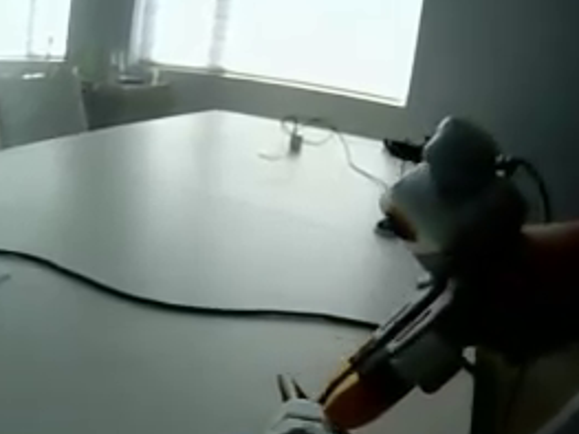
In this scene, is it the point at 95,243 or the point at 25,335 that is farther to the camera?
the point at 95,243

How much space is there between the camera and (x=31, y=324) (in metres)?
0.451

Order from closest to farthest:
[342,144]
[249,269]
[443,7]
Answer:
[249,269], [342,144], [443,7]

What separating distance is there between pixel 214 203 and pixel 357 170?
23.30 inches

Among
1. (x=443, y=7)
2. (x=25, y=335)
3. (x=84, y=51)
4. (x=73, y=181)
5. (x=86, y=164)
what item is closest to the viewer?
(x=25, y=335)

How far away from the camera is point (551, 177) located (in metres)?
2.058

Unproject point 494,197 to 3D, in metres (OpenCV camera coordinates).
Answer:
(0.113, -0.012, 0.240)

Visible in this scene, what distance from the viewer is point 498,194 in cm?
24.1

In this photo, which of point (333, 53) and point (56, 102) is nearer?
point (56, 102)

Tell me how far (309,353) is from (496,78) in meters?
2.024

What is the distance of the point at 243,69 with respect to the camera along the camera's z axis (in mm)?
2685

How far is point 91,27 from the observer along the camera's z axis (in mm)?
2997

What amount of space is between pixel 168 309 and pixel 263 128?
1.375 meters

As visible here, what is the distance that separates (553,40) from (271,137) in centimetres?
145.8

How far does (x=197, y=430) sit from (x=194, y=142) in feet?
3.884

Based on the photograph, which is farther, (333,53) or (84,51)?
(84,51)

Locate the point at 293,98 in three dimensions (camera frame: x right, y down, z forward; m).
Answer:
(0.023, -0.655, 2.513)

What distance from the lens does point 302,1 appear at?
2430mm

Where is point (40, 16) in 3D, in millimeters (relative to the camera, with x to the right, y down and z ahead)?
(-2077, -1699, 3257)

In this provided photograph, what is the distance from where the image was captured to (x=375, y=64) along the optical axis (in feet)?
7.777

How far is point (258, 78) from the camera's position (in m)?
2.583

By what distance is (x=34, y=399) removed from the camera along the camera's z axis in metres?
0.348

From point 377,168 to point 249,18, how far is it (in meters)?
1.615
